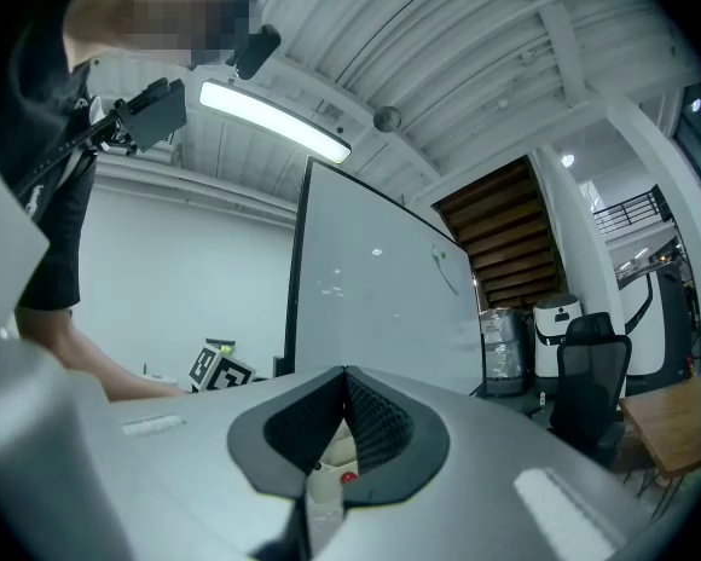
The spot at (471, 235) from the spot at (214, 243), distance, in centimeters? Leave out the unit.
324
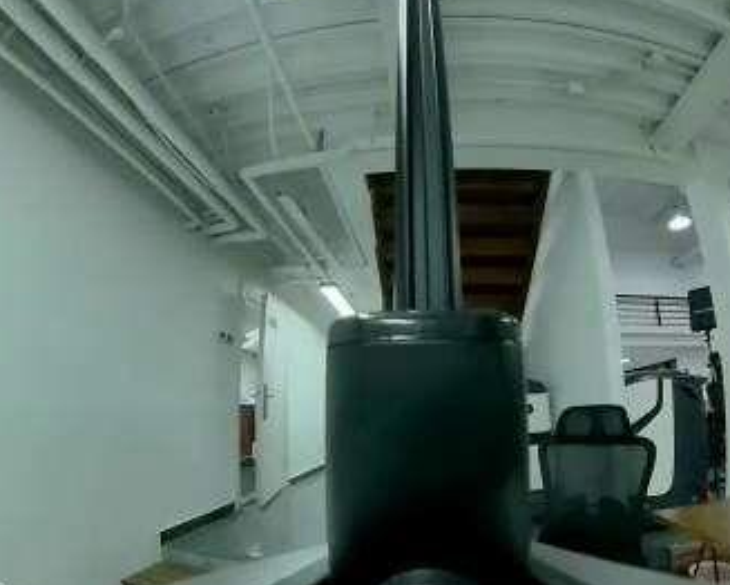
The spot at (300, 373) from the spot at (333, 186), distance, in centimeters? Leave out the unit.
242
